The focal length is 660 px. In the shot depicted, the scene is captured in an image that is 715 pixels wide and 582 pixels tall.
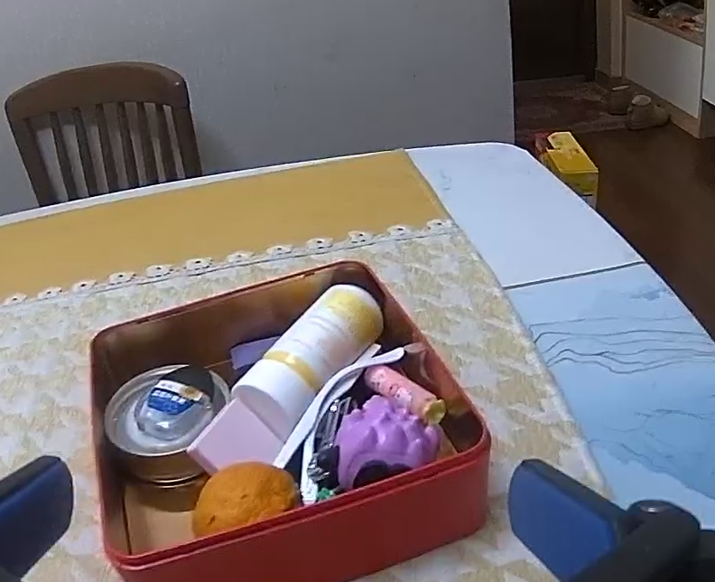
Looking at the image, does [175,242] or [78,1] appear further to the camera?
[78,1]

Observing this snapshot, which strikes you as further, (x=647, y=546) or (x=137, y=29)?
(x=137, y=29)

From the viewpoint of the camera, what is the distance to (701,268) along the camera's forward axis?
1756 mm

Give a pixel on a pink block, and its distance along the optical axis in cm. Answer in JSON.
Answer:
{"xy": [230, 437], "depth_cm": 35.2}

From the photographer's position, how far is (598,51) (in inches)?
118.78

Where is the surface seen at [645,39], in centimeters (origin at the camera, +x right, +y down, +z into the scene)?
(131.7, -112.5, 268.7)

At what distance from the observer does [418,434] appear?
320 millimetres

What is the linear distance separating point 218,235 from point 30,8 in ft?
2.930

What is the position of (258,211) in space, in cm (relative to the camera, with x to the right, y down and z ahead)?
(-9.4, -7.6, 63.7)

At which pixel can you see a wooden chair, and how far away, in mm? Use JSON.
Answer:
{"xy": [104, 130], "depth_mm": 1266}

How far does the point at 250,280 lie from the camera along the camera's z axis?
1.773 feet

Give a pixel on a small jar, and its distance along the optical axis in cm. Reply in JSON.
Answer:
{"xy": [162, 410], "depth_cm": 35.5}

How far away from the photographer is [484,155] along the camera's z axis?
0.705 metres

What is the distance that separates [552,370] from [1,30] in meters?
1.243

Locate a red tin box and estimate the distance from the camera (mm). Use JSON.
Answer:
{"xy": [309, 559], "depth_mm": 286}

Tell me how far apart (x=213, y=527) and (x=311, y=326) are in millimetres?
147

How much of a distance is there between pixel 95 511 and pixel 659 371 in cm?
36.3

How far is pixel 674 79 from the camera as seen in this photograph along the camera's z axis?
255.9cm

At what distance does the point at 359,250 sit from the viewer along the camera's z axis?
55.9 cm

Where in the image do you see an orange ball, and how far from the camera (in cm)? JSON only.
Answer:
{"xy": [244, 498], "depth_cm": 28.1}

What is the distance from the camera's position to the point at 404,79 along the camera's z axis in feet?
4.547

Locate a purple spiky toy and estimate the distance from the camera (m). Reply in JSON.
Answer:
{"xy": [388, 435], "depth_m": 0.316}

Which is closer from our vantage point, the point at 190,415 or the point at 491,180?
the point at 190,415
